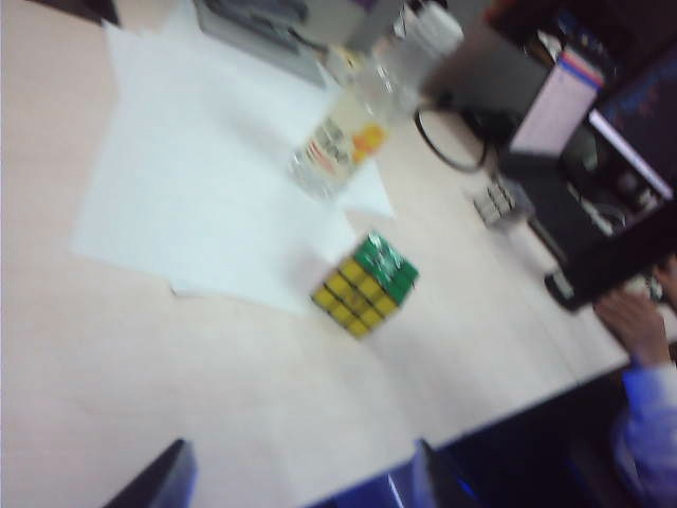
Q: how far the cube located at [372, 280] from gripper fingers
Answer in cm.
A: 27.7
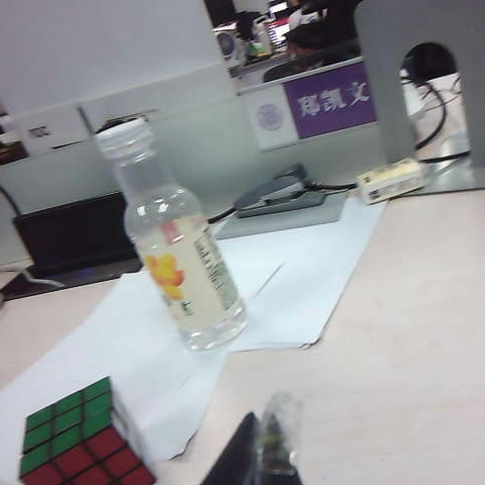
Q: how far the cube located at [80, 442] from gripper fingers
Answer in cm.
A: 22.9
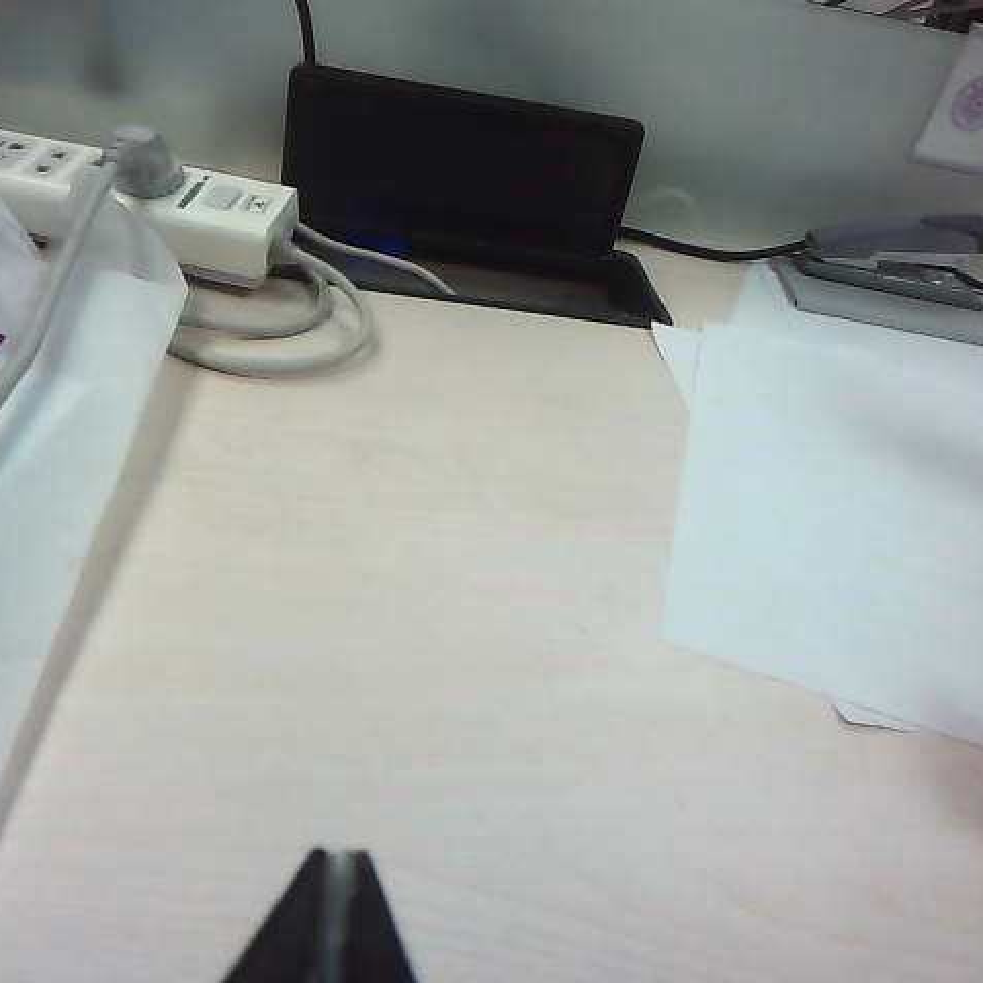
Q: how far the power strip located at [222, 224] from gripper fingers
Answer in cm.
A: 42.8
